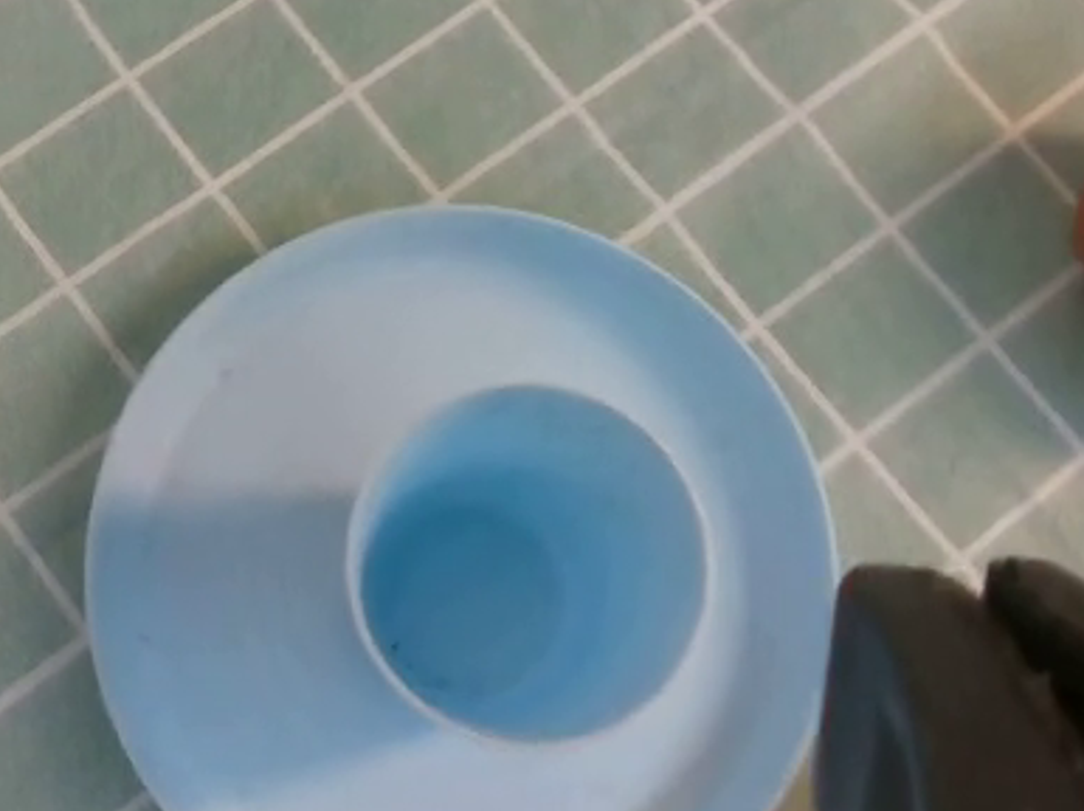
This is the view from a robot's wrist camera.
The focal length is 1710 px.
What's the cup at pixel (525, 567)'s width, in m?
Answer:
Approximately 0.093 m.
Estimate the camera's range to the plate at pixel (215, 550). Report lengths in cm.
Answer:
Depth: 47.5 cm.
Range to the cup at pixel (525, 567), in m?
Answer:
0.470 m.
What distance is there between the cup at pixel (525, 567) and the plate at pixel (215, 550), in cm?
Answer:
It's about 8.5 cm.
